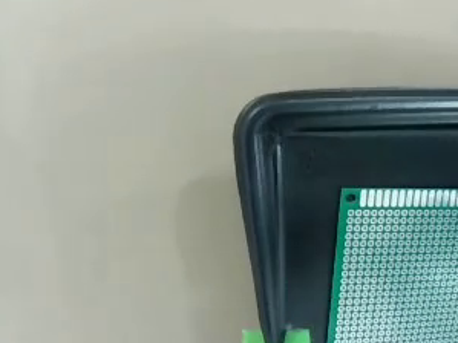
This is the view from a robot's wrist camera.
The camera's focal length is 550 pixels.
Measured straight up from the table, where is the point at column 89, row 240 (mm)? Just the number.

0

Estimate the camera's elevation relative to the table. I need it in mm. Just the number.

164

